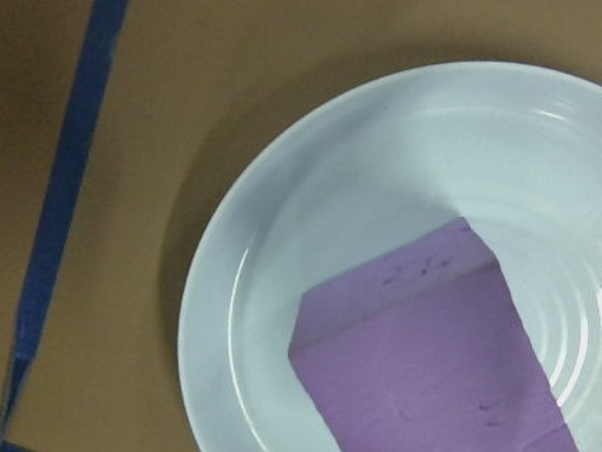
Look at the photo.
the point at (130, 120) to the pale plate located at (333, 187) straight line: 7.0cm
the purple block located at (432, 392) range from camera: 17.3cm
deeper of the pale plate located at (333, 187) and the point at (373, 341): the pale plate located at (333, 187)
farther from lens, the point at (462, 73) or the point at (508, 435): the point at (462, 73)
the point at (130, 120) depth value: 22.6cm
estimated depth of the point at (599, 57): 21.2cm
the point at (254, 352) z distance from camera: 23.3cm
